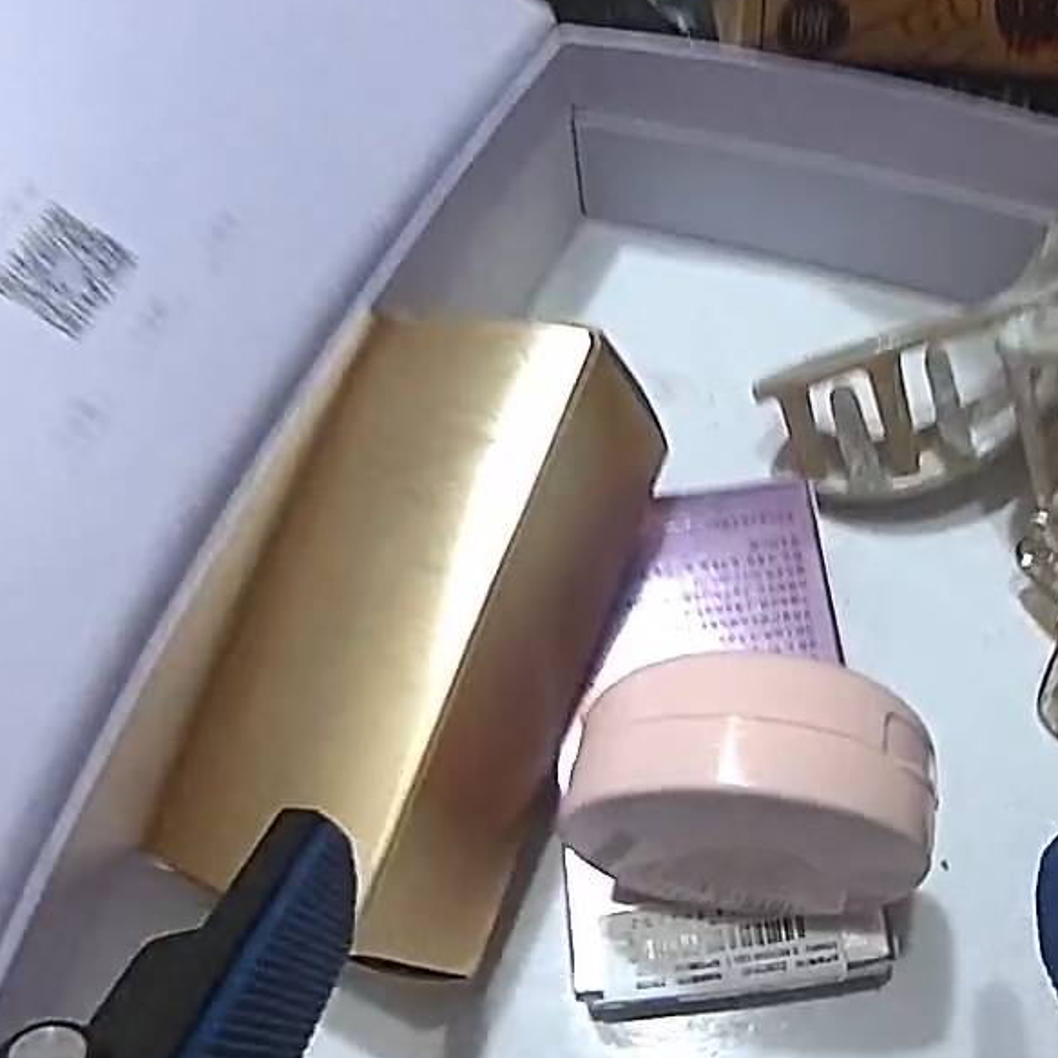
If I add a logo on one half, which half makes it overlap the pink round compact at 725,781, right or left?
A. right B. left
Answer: A
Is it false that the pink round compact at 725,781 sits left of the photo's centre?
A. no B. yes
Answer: B
